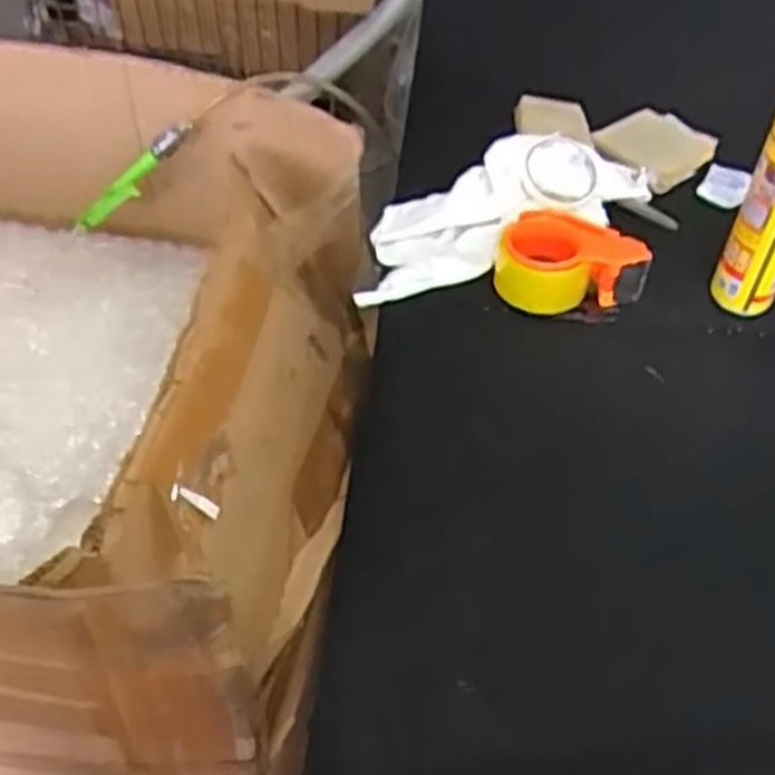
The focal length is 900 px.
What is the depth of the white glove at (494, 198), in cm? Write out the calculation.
Edges: (355, 294), (644, 174)
Real span: about 34.5 cm
Apparent span = sqrt((644 - 355)^2 + (294 - 174)^2) = 313 px
Depth = focal length * real span / apparent span = 900 * 34.5 / 313 = 99.2 cm
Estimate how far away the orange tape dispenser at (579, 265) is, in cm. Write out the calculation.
Edges: (494, 261), (652, 261)
Real span: about 16.2 cm
Apparent span = 652 - 494 = 158 px
Depth = focal length * real span / apparent span = 900 * 16.2 / 158 = 92.3 cm
